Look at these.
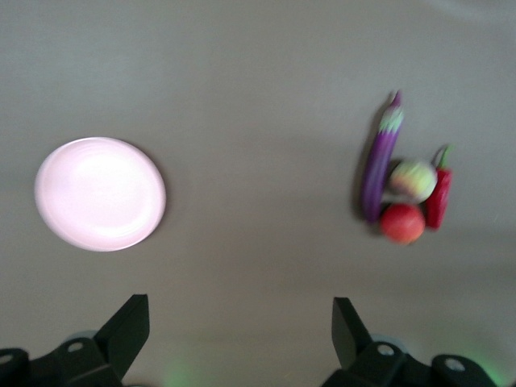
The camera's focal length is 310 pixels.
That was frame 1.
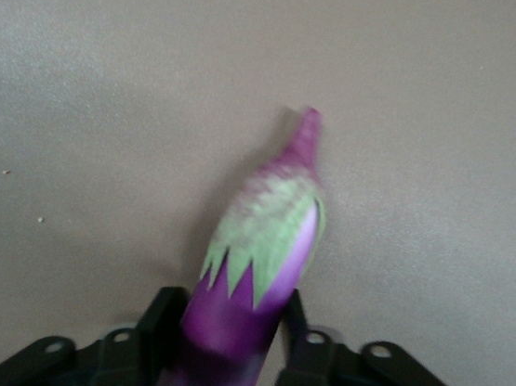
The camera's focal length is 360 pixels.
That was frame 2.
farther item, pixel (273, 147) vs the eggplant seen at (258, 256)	pixel (273, 147)
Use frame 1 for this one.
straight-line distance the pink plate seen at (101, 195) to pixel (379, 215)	53.0 cm
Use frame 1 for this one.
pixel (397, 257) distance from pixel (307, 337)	26.9 cm
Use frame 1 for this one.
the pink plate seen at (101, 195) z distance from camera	53.8 cm
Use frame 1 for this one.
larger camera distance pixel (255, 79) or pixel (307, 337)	pixel (307, 337)
